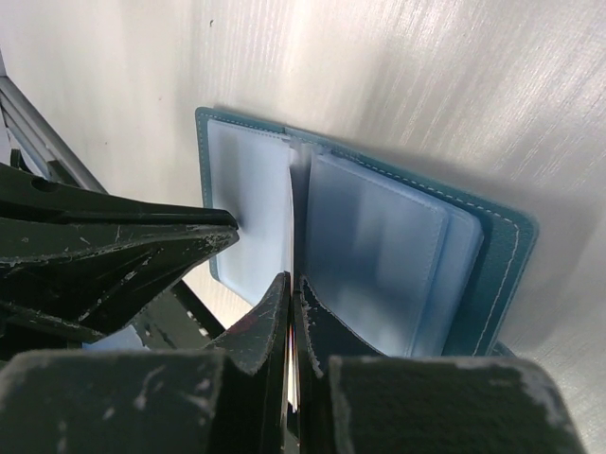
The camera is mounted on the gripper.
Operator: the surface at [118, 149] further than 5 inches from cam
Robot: yes
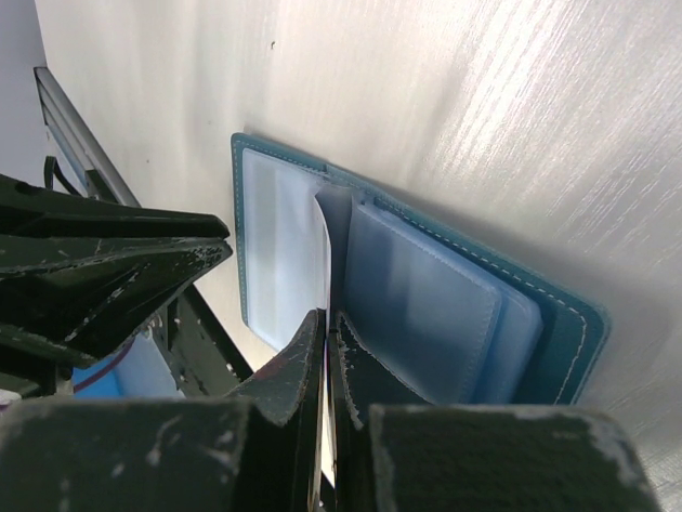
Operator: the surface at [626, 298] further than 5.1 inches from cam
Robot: no
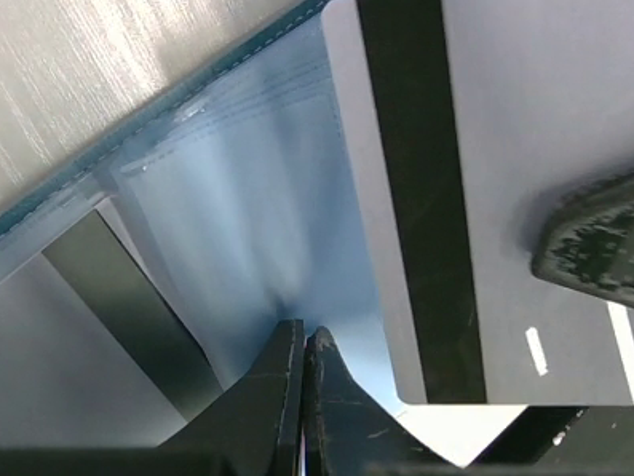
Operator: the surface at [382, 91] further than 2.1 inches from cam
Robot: yes
